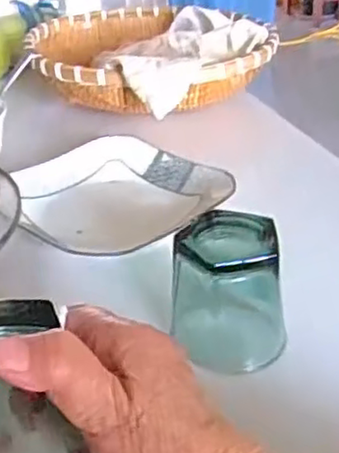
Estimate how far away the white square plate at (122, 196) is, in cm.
60.2
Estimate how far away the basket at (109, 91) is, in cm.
84.0
